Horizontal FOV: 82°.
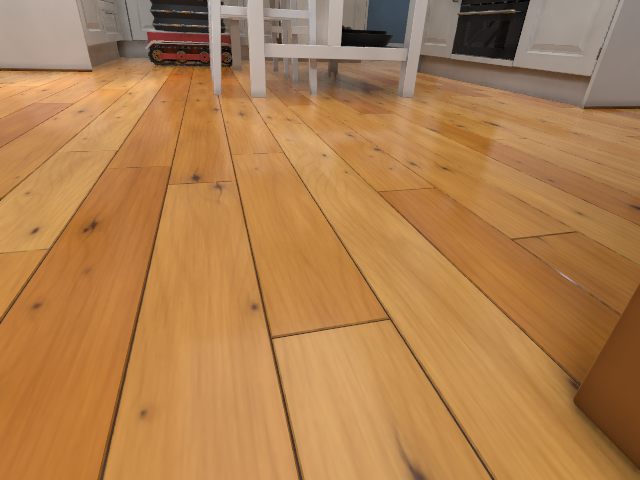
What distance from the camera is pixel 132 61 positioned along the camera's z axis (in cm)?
282.2

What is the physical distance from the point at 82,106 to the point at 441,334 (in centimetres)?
140.9

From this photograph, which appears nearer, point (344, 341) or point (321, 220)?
point (344, 341)

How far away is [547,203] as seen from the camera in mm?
669

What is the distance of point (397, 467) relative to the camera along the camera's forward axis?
0.819 ft

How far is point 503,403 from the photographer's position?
29.7cm

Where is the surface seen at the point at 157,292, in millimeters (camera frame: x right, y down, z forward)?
(-178, 58, 403)

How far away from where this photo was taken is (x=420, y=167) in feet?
2.700

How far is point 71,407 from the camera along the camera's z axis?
0.279m

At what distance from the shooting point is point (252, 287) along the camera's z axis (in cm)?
41.7

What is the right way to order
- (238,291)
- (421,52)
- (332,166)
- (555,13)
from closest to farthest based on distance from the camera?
(238,291)
(332,166)
(555,13)
(421,52)

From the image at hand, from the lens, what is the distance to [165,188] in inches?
25.97

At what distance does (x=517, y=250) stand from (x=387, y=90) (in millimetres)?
1639

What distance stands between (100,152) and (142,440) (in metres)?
0.756

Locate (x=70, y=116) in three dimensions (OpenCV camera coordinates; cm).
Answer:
(-76.3, -37.8, 112.3)

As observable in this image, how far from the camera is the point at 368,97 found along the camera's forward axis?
5.580ft

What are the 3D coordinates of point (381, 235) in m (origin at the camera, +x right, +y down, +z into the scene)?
(0.090, -0.007, 0.537)

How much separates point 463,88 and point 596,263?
1956 mm

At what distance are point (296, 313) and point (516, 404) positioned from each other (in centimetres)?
21.0

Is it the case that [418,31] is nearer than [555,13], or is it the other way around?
[418,31]

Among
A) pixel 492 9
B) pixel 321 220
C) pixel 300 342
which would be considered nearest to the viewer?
pixel 300 342

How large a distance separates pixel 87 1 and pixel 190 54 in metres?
0.651
